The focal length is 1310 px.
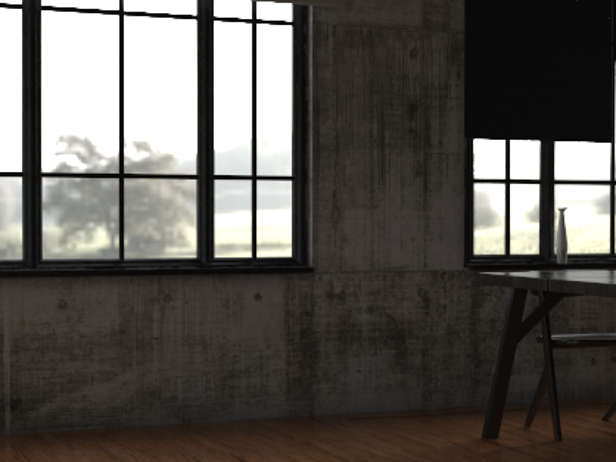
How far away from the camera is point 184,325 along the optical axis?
8.43m

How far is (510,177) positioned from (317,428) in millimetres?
2448

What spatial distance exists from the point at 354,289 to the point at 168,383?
1.41 metres

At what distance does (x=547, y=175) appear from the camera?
9.45m

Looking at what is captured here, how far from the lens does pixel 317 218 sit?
874 cm

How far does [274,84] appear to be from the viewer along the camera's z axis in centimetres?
873

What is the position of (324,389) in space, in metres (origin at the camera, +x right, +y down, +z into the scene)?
(0.12, 1.07, 8.77)

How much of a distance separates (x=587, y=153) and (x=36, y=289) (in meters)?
4.14

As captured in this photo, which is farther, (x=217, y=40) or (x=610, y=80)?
(x=610, y=80)

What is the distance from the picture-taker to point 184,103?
335 inches

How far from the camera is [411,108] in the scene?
8.98 m

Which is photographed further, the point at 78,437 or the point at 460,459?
the point at 78,437

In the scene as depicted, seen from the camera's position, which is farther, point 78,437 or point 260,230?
point 260,230

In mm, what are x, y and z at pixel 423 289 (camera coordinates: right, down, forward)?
(803, 404, 9025)

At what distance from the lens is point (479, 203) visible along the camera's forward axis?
928 centimetres

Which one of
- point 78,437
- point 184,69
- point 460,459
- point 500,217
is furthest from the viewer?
point 500,217

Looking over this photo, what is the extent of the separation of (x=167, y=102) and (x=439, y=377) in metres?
2.67

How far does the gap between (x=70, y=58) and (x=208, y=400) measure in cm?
236

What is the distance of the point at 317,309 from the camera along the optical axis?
8742mm

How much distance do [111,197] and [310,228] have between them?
134 cm

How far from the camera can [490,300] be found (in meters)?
9.21

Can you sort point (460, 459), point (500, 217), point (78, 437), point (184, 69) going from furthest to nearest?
point (500, 217)
point (184, 69)
point (78, 437)
point (460, 459)

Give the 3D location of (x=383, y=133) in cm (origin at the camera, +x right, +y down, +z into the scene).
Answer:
(52, -67, 890)
